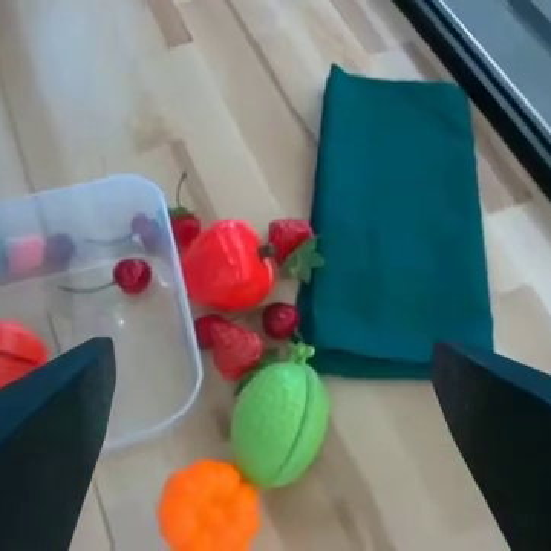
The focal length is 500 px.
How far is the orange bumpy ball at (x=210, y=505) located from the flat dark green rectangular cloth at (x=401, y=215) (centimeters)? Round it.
23 cm.
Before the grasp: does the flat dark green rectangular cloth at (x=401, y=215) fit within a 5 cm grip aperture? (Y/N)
N.
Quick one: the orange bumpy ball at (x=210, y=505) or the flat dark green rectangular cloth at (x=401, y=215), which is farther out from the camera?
The flat dark green rectangular cloth.
